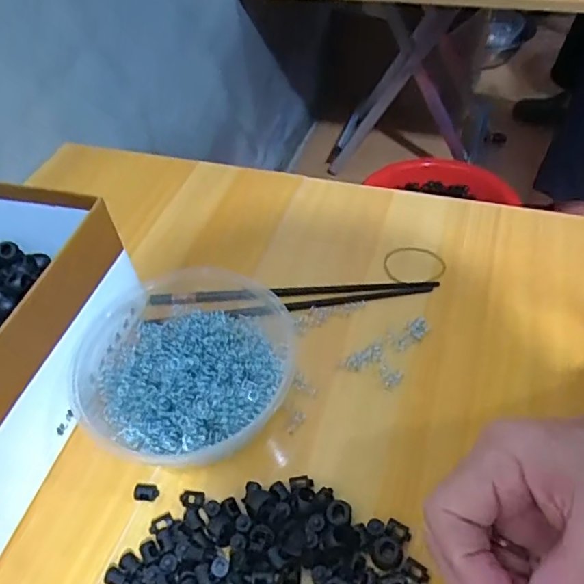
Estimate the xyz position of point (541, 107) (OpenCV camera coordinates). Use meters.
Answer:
(0.672, -0.497, 1.414)

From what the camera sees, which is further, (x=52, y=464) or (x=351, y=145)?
(x=351, y=145)

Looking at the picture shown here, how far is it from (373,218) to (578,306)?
18.3 centimetres

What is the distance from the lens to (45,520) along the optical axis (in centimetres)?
33.2

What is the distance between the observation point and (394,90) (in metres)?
1.158

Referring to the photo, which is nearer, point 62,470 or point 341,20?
point 62,470

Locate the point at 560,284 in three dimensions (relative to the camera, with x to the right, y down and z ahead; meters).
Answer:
(0.215, -0.006, 0.420)

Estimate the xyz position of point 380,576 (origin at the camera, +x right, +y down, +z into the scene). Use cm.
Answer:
(4.9, 15.6, 28.9)

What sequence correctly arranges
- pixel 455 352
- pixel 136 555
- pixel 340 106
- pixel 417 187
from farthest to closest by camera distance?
pixel 340 106
pixel 417 187
pixel 455 352
pixel 136 555

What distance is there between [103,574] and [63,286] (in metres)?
0.187

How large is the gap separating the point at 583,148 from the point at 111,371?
939 millimetres

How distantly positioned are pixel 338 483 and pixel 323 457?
2.0cm

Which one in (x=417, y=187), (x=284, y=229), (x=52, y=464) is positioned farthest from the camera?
(x=417, y=187)

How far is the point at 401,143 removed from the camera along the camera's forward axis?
4.892 feet

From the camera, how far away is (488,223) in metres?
0.474

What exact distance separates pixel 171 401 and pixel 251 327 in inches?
3.14

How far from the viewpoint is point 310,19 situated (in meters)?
1.160

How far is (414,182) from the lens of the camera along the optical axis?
48.34 inches

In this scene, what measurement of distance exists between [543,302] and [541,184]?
2.431 ft

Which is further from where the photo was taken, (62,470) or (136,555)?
(62,470)

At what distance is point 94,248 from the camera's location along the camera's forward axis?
37.5cm

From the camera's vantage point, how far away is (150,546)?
0.309 m

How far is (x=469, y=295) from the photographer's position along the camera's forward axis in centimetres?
42.5
